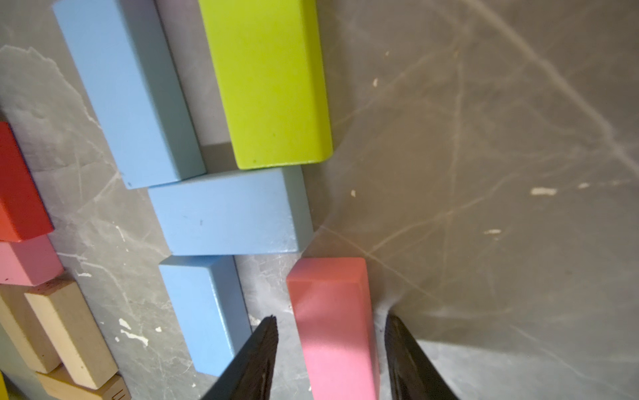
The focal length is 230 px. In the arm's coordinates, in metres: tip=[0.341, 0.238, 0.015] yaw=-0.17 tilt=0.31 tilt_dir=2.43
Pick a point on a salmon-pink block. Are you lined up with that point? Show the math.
Salmon-pink block: pixel (329, 290)
Spot straight below the gripper: (327, 329)
Offset right in the image ≈ 0.003 m
Offset up in the image ≈ 0.025 m
Image right, in the arm's axes = (cos(yaw), sin(yaw)) = (cos(-0.17), sin(-0.17)) = (0.986, -0.169)
Image up, in the arm's axes = (-sin(yaw), cos(yaw)) = (0.169, 0.986)
Move = offset right · image right + offset up · image up = 0.003 · (0.986, -0.169) + 0.025 · (0.169, 0.986) = (0.007, 0.024) m
New position = tip + move = (0.341, 0.238) + (0.007, 0.024) = (0.348, 0.262) m
Distance to move = √(0.007² + 0.024²) = 0.025 m
Lined up (within 0.02 m)? 0.025 ≥ 0.02, so no
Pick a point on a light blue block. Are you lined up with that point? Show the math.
Light blue block: pixel (111, 31)
Spot straight below the gripper: (327, 329)
Offset right in the image ≈ -0.072 m
Offset up in the image ≈ 0.104 m
Image right, in the arm's axes = (cos(yaw), sin(yaw)) = (cos(-0.17), sin(-0.17)) = (0.986, -0.169)
Image up, in the arm's axes = (-sin(yaw), cos(yaw)) = (0.169, 0.986)
Move = offset right · image right + offset up · image up = -0.072 · (0.986, -0.169) + 0.104 · (0.169, 0.986) = (-0.053, 0.115) m
New position = tip + move = (0.341, 0.238) + (-0.053, 0.115) = (0.288, 0.353) m
Distance to move = √((-0.053)² + 0.115²) = 0.127 m
Lined up (within 0.02 m)? 0.127 ≥ 0.02, so no
